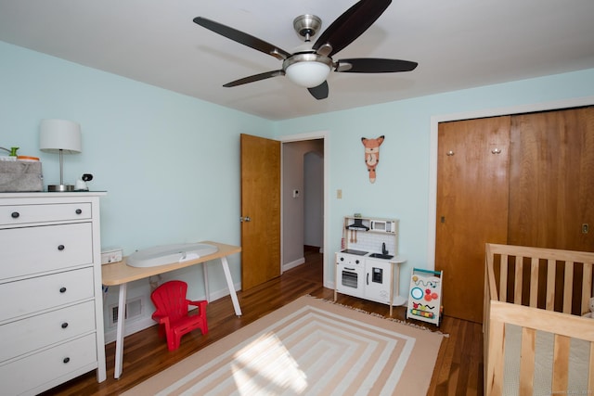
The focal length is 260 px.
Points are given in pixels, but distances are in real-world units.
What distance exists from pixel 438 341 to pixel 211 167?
2.95 meters

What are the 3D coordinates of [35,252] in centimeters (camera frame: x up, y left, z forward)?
(-34, 161, 163)

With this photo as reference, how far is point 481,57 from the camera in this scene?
6.52 feet

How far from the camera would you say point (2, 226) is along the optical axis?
151cm

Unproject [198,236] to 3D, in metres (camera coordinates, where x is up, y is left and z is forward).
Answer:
(-0.44, 1.15, 3.07)

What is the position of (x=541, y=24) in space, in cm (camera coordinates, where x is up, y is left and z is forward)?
(104, -147, 158)

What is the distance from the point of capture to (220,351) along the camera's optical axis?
85.9 inches

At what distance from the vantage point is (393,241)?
3104 millimetres

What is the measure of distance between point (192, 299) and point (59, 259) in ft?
5.08

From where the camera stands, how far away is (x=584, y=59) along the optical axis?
2035mm

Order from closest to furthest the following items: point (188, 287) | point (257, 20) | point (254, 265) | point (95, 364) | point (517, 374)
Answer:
1. point (517, 374)
2. point (257, 20)
3. point (95, 364)
4. point (188, 287)
5. point (254, 265)

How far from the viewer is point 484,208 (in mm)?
2631

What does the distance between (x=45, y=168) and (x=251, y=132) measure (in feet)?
7.31

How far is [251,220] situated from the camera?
3.53m

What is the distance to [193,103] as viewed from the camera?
297 centimetres

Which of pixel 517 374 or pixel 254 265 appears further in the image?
pixel 254 265

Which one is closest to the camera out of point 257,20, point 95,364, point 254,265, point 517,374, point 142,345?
point 517,374

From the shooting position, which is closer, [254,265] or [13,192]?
[13,192]

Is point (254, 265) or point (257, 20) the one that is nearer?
point (257, 20)

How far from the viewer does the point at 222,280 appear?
333 centimetres

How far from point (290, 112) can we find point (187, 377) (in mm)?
3034

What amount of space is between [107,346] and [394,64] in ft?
10.2

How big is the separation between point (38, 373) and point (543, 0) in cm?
358
